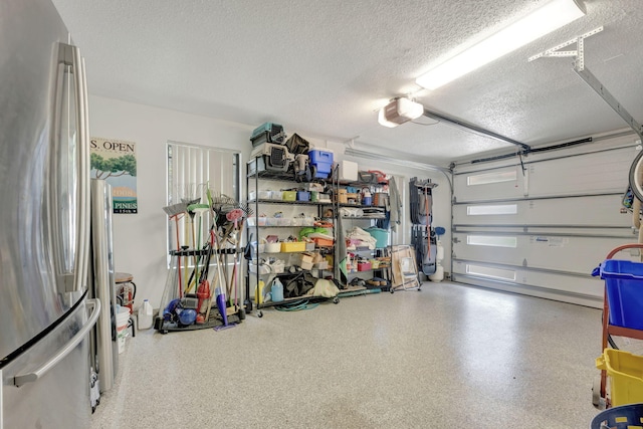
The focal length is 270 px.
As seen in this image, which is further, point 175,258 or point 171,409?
point 175,258

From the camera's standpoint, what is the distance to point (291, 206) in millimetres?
4543

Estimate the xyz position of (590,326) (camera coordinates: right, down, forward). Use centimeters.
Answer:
(332, 138, 336)

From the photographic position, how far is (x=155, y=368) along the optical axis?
2.24 meters

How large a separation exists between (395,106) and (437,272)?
4296mm

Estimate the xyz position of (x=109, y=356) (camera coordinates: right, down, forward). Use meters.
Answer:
(-1.53, 1.02, 1.96)

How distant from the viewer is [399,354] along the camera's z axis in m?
2.51

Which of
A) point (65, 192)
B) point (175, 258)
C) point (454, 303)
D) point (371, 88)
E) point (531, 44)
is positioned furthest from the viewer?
point (454, 303)

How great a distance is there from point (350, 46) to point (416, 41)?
523mm

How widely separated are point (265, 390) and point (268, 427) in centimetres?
36

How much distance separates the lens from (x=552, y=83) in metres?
2.80

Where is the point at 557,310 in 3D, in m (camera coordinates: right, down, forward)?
(3.47, 1.42, 4.01)

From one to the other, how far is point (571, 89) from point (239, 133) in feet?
13.3

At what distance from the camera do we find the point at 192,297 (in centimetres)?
316

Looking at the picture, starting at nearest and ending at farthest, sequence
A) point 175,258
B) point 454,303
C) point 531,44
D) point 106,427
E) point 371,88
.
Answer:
point 106,427, point 531,44, point 371,88, point 175,258, point 454,303

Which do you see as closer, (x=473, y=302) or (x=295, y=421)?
(x=295, y=421)

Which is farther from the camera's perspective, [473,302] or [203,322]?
[473,302]

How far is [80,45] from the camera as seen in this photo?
85.9 inches

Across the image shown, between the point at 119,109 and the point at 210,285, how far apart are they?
239 centimetres

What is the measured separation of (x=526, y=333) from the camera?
3094mm

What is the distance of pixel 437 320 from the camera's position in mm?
3422

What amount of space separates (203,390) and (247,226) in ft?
7.60

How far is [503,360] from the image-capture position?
8.01 ft
